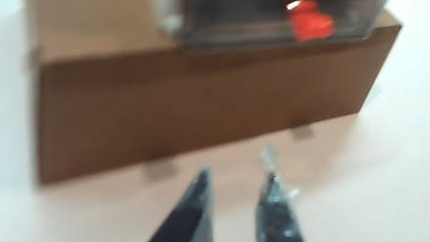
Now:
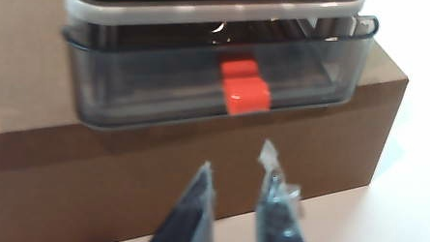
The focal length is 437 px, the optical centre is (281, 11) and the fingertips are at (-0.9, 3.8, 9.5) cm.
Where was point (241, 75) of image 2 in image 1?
[306, 11]
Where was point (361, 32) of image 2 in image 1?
out of view
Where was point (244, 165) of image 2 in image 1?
[280, 90]
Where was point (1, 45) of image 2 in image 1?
out of view
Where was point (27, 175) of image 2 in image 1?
[128, 91]
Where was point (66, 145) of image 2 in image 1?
[160, 67]
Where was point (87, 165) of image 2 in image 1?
[174, 84]
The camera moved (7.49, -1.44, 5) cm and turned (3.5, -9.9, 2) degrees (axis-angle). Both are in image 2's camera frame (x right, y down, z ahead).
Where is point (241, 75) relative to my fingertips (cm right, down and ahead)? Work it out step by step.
In image 1: (306, 11)
Lens distortion: small
Corrected for the turn = (306, 11) rotated by (-3.5, 9.9, -2) degrees = (384, 36)
Disparity in x = 384 - 241 = 143 px
Pixels from centre = 384 - 281 = 103 px
Depth = (focal length × move right - pixels from centre × move ahead) / disparity = (437 × 7.49 - 103 × 5) / 143 = (3273.13 - 515) / 143 = 2758.13 / 143 = 19.3 cm
Right of the camera = (x - centre x) × depth / focal length = (241 - 281) × 19.3 / 437 = -1.8 cm
Down from the camera = (y - centre y) × depth / focal length = (75 - 11) × 19.3 / 437 = 2.8 cm
From the fingertips = (right, down, depth) - fingertips = (-1.8, 2.8, 19.3) - (-0.9, 3.8, 9.5) = (-0.9, -1.0, 9.8) cm
Between the fingers? no
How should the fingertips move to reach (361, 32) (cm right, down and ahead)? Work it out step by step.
In image 1: out of view, so can't triangulate
Depth ≈ 22.5 cm
Right of the camera = (x - centre x) × depth / focal length = (361 - 281) × 22.5 / 437 = 4.1 cm
Down from the camera = (y - centre y) × depth / focal length = (32 - 11) × 22.5 / 437 = 1.1 cm
From the fingertips = (right, down, depth) - fingertips = (4.1, 1.1, 22.5) - (-0.9, 3.8, 9.5) = (5.0, -2.7, 13.0) cm
Between the fingers? no
